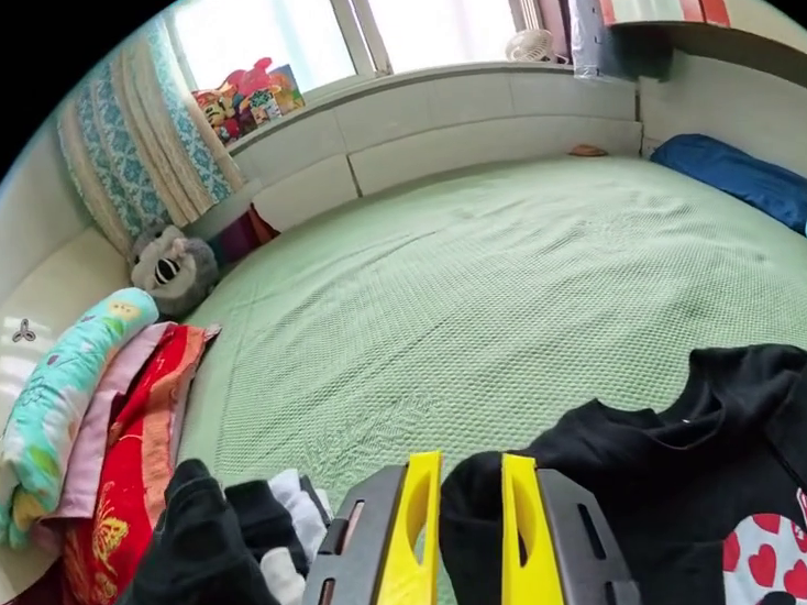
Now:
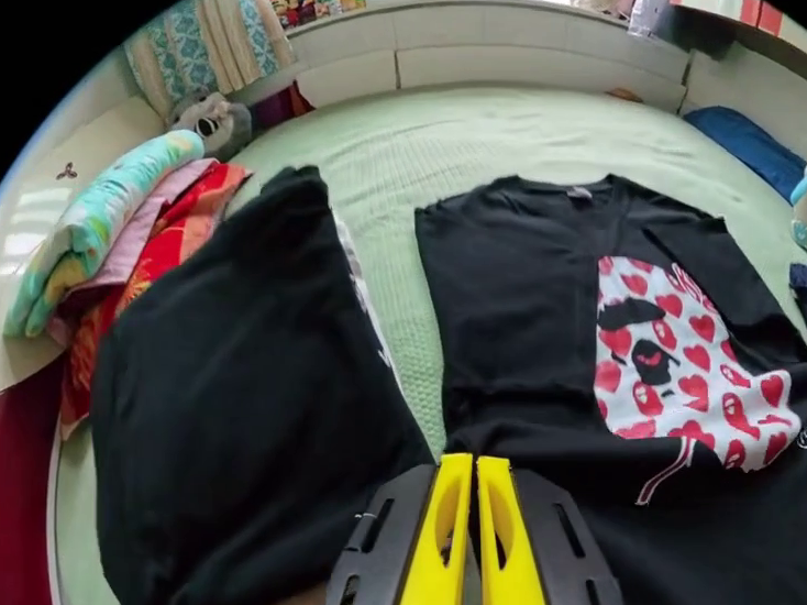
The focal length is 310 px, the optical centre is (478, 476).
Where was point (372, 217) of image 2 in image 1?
[345, 433]
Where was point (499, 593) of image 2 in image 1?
moved
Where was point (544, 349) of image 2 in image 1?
out of view
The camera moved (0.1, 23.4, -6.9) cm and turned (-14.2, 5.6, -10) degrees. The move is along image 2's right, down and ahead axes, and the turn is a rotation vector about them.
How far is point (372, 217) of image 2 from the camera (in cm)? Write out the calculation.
In image 1: (345, 433)
Lens distortion: too large to triangulate
Estimated depth ≈ 34.6 cm
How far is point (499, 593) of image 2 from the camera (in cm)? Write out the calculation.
In image 1: it moved, so can't triangulate
Estimated depth ≈ 7.6 cm
